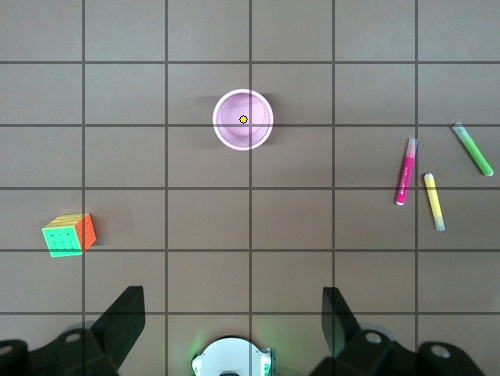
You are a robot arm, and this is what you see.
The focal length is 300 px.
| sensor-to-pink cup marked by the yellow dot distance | 54 centimetres |
